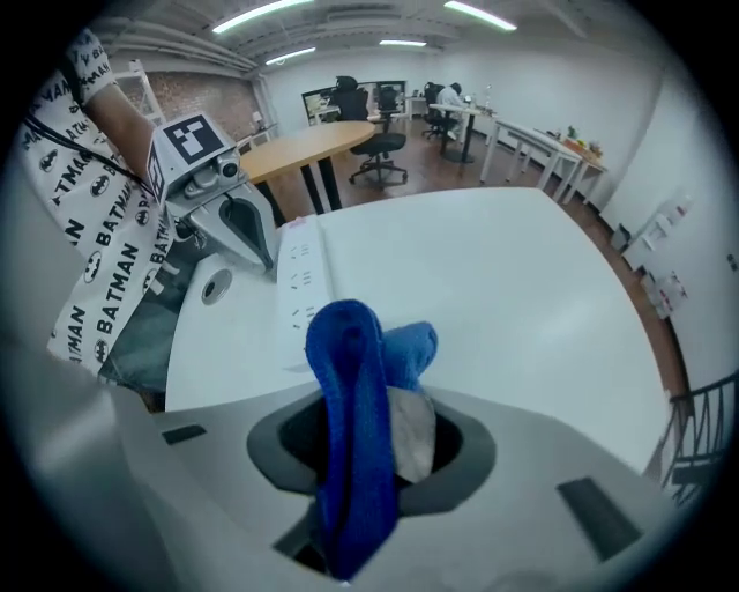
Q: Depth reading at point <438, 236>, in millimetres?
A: 232
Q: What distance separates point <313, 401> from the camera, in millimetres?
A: 71
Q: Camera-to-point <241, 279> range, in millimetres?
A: 228
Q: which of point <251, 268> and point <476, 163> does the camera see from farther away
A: point <476, 163>
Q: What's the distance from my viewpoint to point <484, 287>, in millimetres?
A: 187
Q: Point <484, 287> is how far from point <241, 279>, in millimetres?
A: 333
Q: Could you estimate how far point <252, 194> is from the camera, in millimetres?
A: 163
